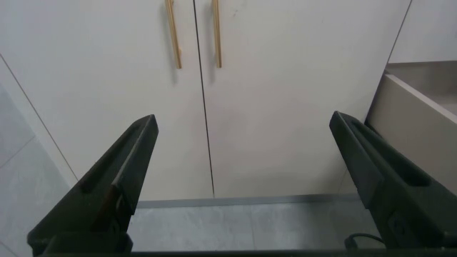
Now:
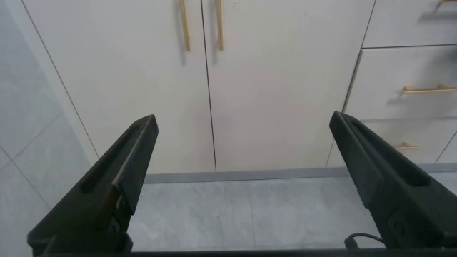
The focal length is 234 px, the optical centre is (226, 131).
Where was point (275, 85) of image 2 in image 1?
[283, 106]
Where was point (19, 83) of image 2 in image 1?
out of view
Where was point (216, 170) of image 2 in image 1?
[214, 196]
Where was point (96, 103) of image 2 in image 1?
[72, 126]
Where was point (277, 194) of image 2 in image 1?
[282, 221]
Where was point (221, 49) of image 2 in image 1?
[218, 67]
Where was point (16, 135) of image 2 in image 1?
out of view
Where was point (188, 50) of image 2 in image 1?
[179, 67]
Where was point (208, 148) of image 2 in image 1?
[204, 174]
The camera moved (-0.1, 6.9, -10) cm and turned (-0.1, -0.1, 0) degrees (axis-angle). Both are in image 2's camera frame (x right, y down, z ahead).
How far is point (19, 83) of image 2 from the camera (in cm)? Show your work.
Same point in image 1: out of view, so can't triangulate
Estimated depth ≈ 54.3 cm
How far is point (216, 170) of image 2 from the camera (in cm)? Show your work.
Same point in image 1: (214, 196)
Lens distortion: small
Corrected for the turn = (214, 196) rotated by (0.1, 0.1, 0) degrees = (214, 196)
Parallax in y = 196 - 170 = 26 px
Pixels from centre = 196 - 131 = 65 px
Depth = (focal length × move down - pixels from centre × move ahead) / parallax = (234 × 6.9 - 65 × (-10)) / 26 = (1614.6 - (-650)) / 26 = 2264.6 / 26 = 87.1 cm
